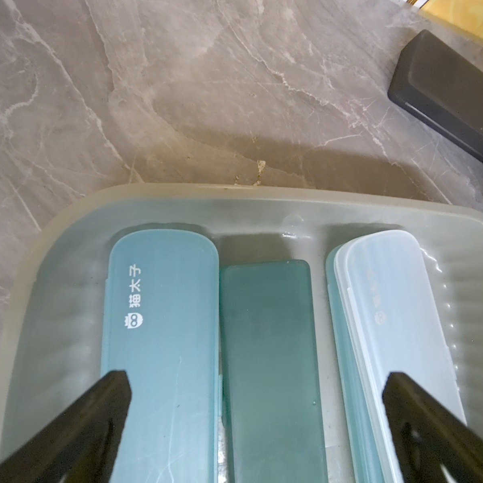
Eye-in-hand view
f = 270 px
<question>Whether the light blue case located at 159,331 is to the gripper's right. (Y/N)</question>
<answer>N.</answer>
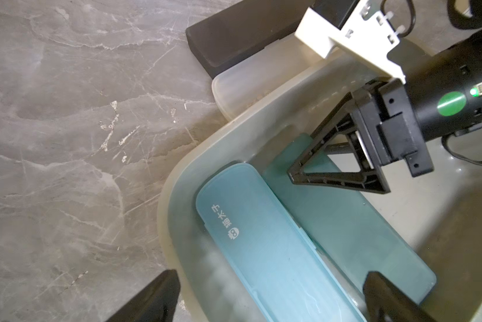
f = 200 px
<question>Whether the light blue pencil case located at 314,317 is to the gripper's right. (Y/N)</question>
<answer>Y.</answer>
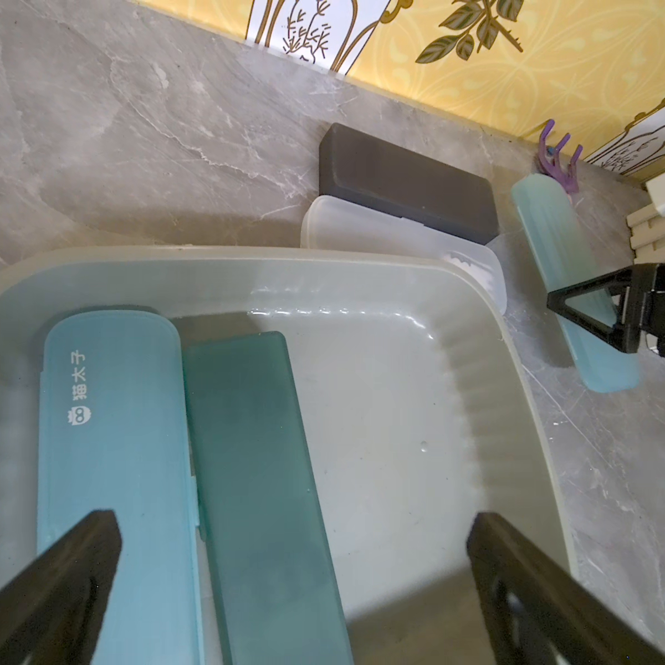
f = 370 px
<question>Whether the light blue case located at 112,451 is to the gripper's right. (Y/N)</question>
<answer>N.</answer>
